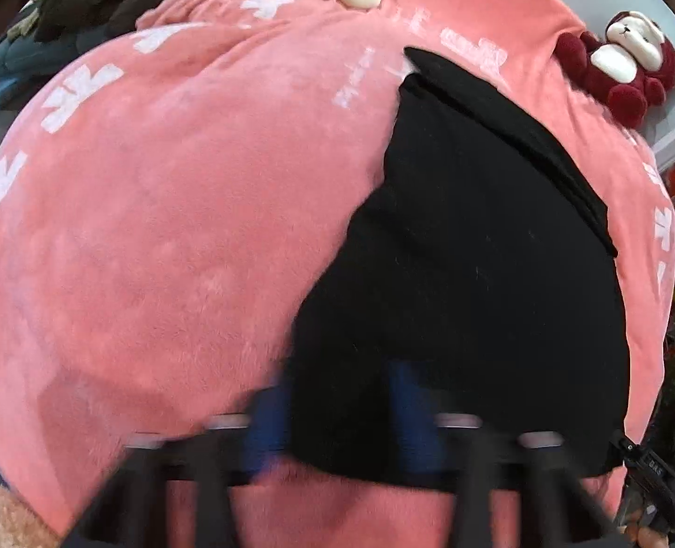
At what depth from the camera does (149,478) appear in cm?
4.8

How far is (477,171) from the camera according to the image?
21.0cm

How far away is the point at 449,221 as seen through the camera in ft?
0.570

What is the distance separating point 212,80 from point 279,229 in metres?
0.200

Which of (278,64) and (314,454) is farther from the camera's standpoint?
(278,64)

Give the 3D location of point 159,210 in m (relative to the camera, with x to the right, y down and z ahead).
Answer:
(-0.112, -0.041, 0.155)

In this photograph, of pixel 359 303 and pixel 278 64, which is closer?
pixel 359 303

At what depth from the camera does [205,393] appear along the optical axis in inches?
4.81

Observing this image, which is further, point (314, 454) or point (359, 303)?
point (359, 303)

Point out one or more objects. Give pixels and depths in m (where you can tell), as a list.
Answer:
- black garment [475, 260]: 0.164 m
- maroon plush toy [634, 65]
- pink blanket [180, 238]: 0.151 m

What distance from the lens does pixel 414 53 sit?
33.8cm

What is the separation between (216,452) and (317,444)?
0.199 ft

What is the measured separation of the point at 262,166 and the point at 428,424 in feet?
0.577

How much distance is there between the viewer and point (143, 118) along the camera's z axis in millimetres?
190

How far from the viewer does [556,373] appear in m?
0.142

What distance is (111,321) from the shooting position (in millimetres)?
124

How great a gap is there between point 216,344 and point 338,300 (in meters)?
0.065

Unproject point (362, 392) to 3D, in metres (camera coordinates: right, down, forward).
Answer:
(0.011, 0.053, 0.122)
